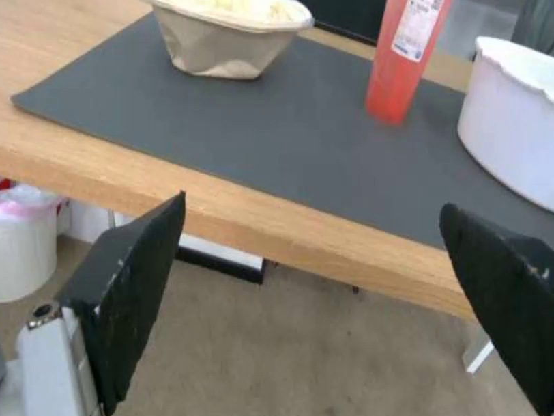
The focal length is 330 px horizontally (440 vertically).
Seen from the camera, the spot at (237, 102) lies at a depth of 368 mm.
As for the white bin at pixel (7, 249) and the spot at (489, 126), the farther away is the white bin at pixel (7, 249).
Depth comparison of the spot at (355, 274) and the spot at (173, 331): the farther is the spot at (173, 331).
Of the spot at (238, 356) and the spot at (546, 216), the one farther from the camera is the spot at (238, 356).
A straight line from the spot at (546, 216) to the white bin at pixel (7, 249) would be 1085 mm long.
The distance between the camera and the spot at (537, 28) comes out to 1067 mm.
